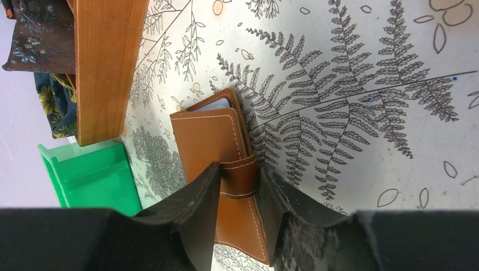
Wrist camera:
- Where does the green plastic tray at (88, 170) sit laterally compared with the fingertips? [inches] Count right as positive.
= -7
- From fingertips to the brown card holder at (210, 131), what's the distance? [inches]
= 1
- Would the hand remain short of the green plastic tray following a 7 inches forward move along its axis?
= nope
